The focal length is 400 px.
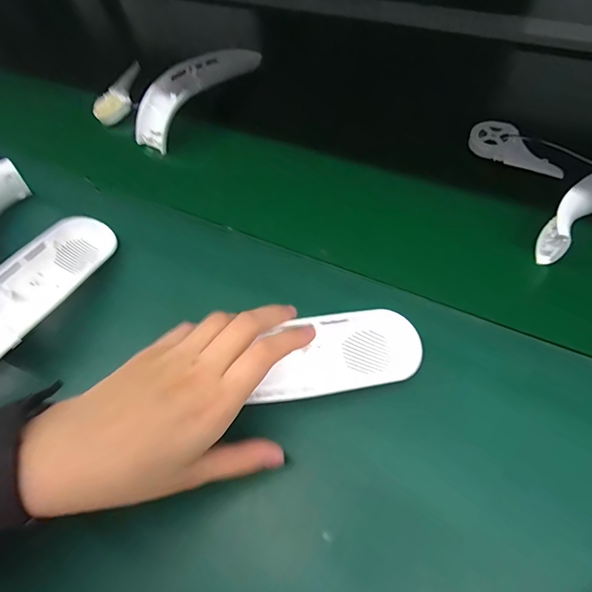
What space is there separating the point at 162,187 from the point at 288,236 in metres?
0.256

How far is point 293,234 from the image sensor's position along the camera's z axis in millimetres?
732

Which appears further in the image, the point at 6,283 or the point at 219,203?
the point at 219,203

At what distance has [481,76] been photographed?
69.5cm

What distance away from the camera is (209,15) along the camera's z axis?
1331 mm

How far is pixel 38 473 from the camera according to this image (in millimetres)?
186

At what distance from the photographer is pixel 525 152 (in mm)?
399

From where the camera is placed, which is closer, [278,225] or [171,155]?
[171,155]

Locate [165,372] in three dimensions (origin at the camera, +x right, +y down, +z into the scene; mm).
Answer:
(-73, 43, 225)

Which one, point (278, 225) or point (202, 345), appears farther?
point (278, 225)

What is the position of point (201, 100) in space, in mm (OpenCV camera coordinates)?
(-123, -254, 525)

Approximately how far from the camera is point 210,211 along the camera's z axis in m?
0.613

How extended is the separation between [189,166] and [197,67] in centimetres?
12.0

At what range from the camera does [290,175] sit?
0.689 m

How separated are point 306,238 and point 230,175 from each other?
0.192 meters

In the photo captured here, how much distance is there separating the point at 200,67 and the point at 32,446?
0.461 m

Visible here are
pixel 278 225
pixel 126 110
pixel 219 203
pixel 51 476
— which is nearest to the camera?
pixel 51 476

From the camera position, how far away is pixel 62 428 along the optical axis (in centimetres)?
20.0

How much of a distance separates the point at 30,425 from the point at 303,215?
58.6 cm

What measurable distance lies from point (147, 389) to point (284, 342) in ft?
0.266

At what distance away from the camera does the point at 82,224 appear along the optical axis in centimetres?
38.2

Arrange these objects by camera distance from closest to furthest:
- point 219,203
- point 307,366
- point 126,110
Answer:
point 307,366, point 126,110, point 219,203

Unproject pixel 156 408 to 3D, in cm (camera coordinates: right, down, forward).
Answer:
(-7.4, 5.9, 21.2)
